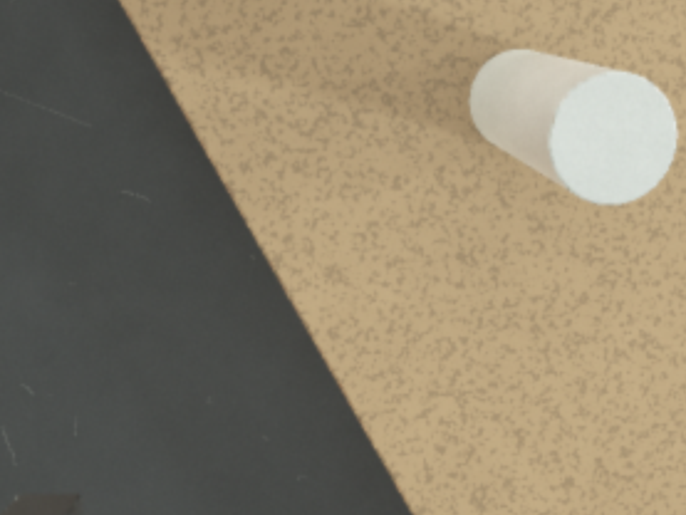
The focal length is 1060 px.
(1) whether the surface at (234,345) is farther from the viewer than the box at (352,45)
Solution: Yes.
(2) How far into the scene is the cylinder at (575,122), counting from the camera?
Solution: ~201 mm.
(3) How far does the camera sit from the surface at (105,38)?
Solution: ~310 mm.
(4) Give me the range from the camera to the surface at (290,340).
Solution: ~339 mm.
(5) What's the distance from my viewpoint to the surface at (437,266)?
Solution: ~280 mm.
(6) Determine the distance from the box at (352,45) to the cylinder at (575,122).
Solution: ~80 mm.
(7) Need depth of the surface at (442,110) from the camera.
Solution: ~270 mm.
